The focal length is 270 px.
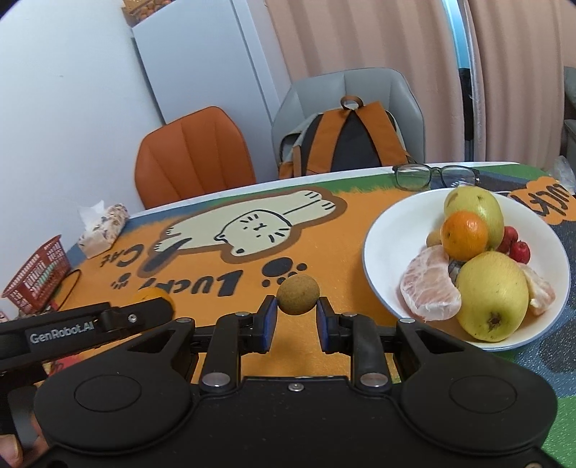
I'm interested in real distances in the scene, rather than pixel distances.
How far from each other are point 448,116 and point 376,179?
4.057 ft

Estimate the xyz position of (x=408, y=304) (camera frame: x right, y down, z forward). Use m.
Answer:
(0.085, 0.051, 0.186)

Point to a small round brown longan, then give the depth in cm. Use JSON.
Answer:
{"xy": [298, 295], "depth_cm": 12.7}

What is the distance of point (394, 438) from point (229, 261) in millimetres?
322

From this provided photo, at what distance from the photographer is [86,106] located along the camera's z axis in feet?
2.149

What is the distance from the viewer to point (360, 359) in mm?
67

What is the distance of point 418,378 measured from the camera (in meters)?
0.054

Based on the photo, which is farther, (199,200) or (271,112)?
(271,112)

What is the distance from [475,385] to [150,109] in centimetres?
132.2

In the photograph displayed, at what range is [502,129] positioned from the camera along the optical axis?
45.25 inches

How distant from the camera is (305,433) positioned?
0.041 meters

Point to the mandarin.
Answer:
[153,295]

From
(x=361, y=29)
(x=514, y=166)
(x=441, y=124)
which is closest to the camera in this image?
(x=514, y=166)

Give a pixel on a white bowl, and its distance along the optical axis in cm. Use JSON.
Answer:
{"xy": [381, 230], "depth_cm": 25.8}

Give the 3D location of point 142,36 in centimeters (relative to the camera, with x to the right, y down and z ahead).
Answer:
(-67.6, -88.1, 77.8)

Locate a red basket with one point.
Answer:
(37, 273)

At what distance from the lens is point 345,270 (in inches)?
10.96

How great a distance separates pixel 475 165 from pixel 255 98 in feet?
2.813

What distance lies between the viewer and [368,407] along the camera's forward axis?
0.156 feet

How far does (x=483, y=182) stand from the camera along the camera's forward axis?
13.19 inches

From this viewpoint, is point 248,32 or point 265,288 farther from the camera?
point 248,32
